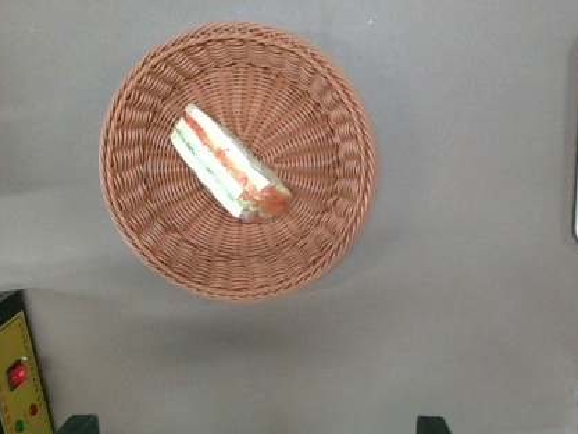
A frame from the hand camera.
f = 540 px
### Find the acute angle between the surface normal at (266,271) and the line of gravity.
50°

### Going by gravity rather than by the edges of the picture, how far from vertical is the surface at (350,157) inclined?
36°

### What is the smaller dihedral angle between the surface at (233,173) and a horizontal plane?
43°

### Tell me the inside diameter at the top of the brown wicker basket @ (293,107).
10.8 in

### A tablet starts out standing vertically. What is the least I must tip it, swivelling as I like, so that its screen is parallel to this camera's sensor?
79°

